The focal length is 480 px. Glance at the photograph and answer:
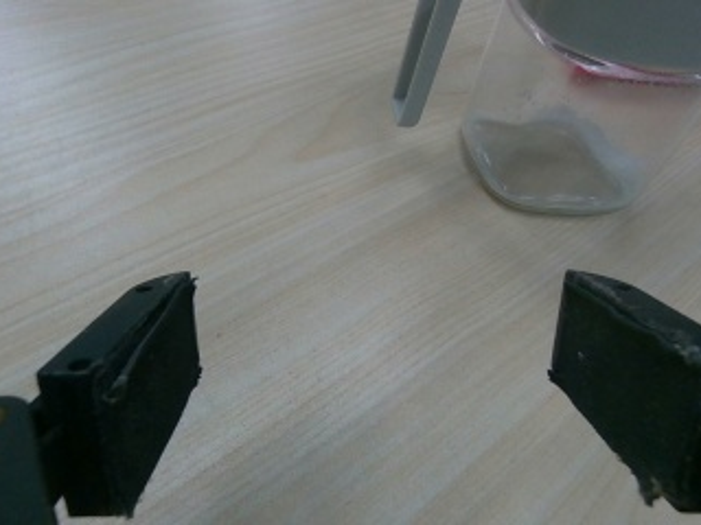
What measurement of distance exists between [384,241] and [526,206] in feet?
0.21

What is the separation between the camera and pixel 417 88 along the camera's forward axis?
18.8 cm

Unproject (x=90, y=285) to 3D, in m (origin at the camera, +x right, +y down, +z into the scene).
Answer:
(-0.084, 0.007, 0.151)

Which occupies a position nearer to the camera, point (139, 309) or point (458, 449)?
point (139, 309)

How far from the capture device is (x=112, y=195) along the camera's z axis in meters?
0.18

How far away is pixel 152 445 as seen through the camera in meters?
0.07

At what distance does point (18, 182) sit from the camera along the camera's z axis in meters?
0.17

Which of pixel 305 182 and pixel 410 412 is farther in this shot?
pixel 305 182

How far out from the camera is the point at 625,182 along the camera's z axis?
0.19 meters

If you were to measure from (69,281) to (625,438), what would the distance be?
156 mm

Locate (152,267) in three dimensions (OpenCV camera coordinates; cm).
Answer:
(-6.7, 0.2, 15.8)

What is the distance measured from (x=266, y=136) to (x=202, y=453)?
0.442 feet

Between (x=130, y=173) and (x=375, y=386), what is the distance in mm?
125

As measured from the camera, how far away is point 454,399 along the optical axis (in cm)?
14.4

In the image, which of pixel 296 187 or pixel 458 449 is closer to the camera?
pixel 458 449

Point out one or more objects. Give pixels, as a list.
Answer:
- jar [577, 121]

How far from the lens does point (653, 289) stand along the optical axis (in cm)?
18.1

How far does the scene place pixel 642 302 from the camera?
8.1cm
